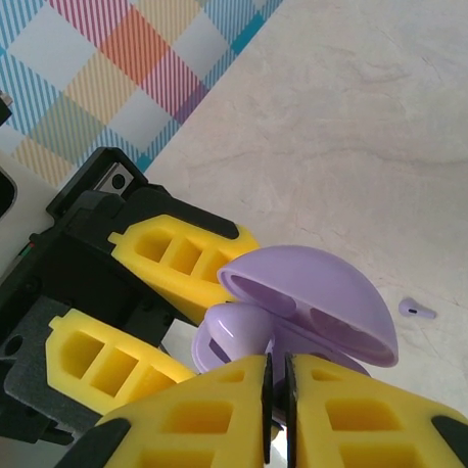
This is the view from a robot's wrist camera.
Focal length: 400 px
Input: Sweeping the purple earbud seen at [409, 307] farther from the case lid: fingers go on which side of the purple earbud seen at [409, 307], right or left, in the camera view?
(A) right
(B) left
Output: B
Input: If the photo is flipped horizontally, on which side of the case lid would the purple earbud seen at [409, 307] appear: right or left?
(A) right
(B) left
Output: B
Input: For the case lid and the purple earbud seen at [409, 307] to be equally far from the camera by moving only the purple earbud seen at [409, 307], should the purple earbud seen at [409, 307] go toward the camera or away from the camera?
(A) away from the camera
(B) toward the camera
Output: B
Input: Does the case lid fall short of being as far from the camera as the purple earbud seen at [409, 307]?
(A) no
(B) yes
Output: B
